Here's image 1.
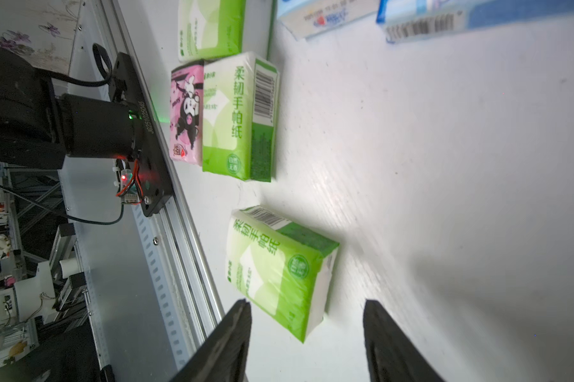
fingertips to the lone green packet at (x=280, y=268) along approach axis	2.9 cm
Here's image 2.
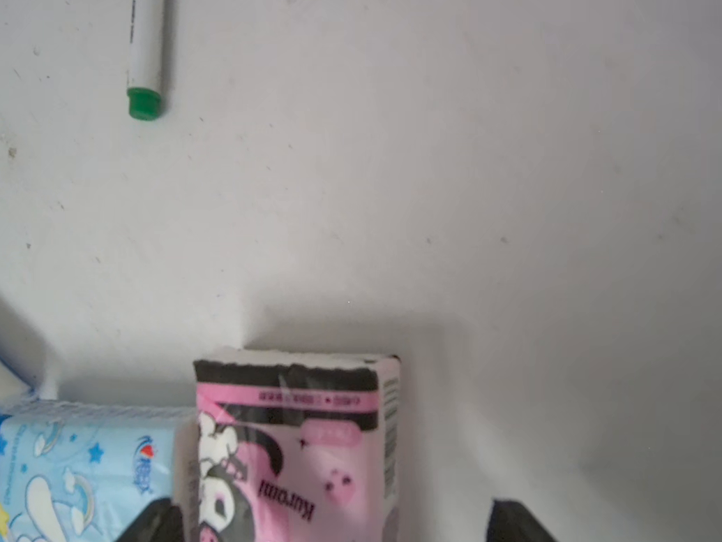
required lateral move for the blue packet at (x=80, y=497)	Left
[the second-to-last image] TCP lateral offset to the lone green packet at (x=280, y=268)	1.3 cm to the left
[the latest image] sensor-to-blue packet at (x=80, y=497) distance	13.3 cm
